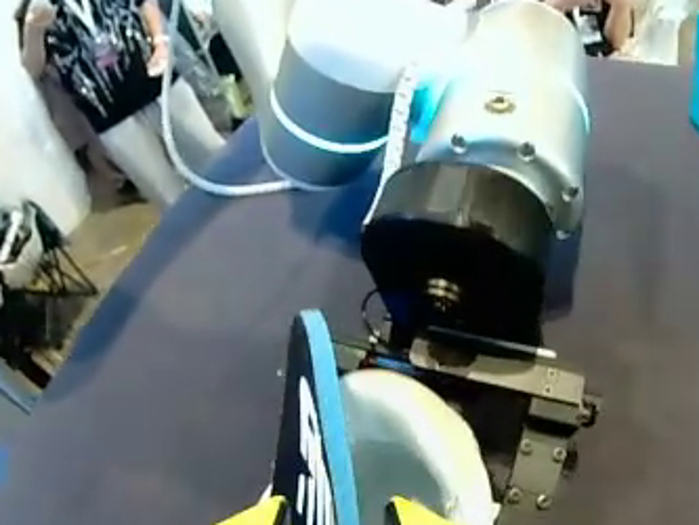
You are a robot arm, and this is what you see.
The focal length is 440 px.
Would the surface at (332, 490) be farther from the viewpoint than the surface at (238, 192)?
nope

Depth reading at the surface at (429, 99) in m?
0.261 m

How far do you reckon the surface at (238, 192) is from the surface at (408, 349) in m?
0.356 m

